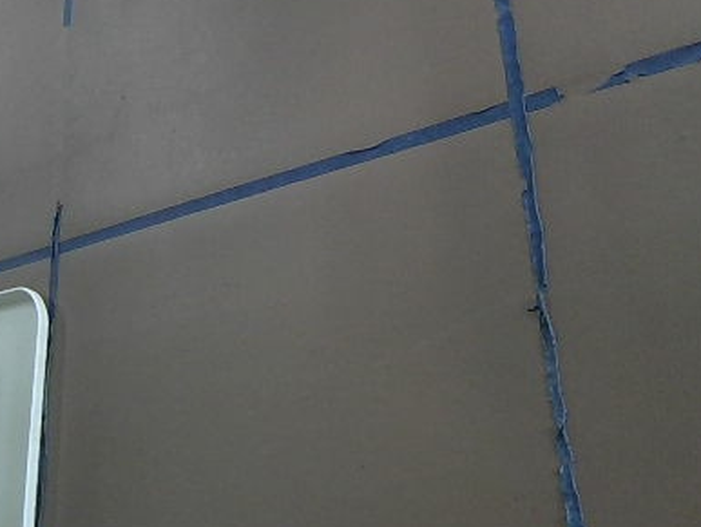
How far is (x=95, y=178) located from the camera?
659 mm

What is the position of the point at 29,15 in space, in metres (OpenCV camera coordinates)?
(-0.300, -0.232, 0.759)

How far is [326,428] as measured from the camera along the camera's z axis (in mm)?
492

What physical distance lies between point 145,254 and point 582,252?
0.32 m

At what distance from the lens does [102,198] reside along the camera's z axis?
2.125 ft

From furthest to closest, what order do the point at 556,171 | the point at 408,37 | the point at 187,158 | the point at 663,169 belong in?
the point at 187,158, the point at 408,37, the point at 556,171, the point at 663,169

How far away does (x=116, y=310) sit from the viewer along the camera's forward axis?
0.61 meters

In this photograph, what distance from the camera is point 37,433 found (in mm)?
633

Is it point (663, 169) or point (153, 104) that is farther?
point (153, 104)

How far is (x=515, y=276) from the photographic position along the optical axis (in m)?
0.44

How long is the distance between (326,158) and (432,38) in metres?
0.10

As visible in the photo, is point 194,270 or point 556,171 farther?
point 194,270

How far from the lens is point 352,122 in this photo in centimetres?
52.1

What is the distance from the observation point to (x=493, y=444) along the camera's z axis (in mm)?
433

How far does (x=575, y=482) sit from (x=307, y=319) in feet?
0.60

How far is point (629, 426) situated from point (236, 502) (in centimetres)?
24.3

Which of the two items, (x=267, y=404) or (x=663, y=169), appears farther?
(x=267, y=404)

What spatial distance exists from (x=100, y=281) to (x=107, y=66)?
183mm

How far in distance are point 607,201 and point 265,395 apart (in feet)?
0.77

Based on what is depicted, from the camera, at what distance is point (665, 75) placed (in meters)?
0.41

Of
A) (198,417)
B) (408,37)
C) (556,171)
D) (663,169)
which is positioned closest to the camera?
(663,169)

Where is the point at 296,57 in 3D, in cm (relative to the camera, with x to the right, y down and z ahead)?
(-3.7, -14.0, 55.8)

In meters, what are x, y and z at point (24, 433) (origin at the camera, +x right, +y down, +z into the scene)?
(-0.250, 0.130, 0.644)
